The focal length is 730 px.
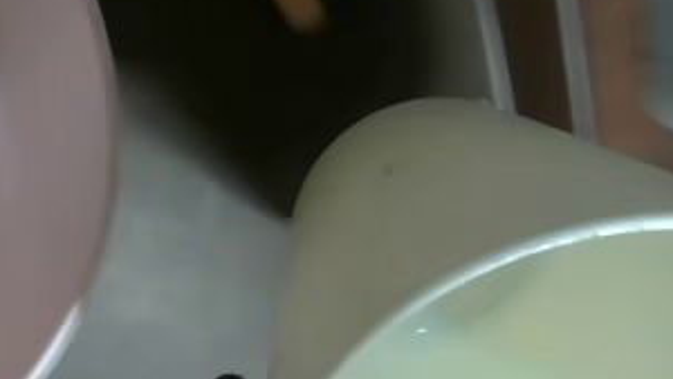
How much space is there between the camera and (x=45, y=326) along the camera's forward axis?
3.82 inches

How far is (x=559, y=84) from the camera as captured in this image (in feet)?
0.64

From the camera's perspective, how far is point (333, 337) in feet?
0.27

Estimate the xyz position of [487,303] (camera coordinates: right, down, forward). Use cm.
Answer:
(3.3, 2.5, 16.7)

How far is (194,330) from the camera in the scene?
0.17 m

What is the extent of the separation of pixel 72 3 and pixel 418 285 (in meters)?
0.05

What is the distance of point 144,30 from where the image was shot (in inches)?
5.29

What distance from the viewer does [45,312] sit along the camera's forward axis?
98 millimetres

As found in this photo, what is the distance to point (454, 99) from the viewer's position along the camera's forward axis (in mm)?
169

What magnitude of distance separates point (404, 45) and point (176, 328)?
83mm

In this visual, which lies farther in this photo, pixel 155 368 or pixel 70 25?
pixel 155 368

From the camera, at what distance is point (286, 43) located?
151 mm

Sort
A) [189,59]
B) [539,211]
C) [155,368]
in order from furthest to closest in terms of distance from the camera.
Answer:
[155,368] > [189,59] > [539,211]

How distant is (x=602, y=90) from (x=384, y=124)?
0.256ft

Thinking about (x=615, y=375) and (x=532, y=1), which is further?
(x=532, y=1)

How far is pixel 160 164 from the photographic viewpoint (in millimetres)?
148

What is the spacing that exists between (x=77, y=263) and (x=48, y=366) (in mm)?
14

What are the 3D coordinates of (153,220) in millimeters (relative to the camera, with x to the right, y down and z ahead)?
(-39, 7, 152)

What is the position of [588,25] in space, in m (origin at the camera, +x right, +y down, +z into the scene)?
(0.063, -0.042, 0.191)

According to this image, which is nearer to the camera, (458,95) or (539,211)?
(539,211)

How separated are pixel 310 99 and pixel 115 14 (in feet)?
0.15

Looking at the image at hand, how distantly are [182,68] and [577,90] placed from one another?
109mm

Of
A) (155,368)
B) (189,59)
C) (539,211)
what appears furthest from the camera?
(155,368)
